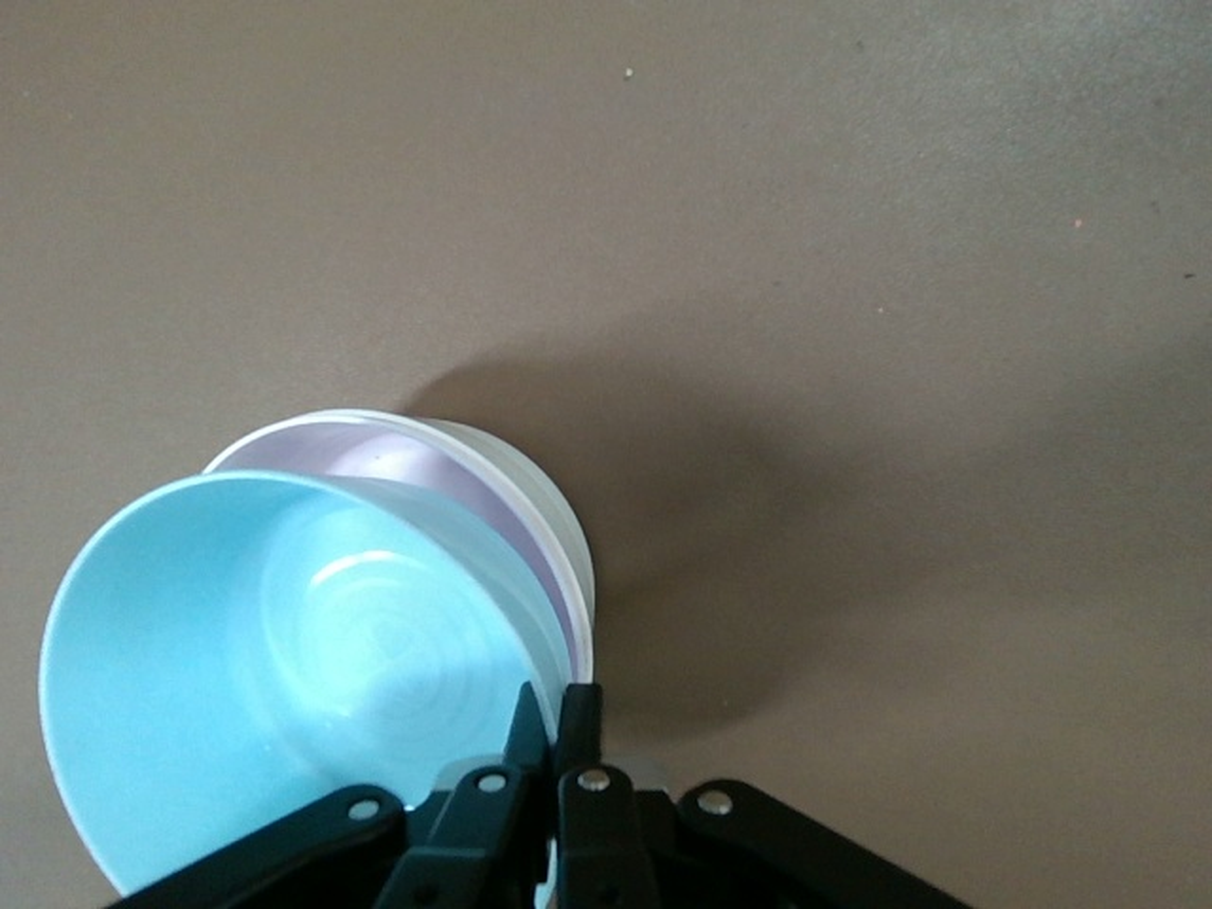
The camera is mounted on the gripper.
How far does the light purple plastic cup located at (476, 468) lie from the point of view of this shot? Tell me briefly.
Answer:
Roughly 0.183 m.
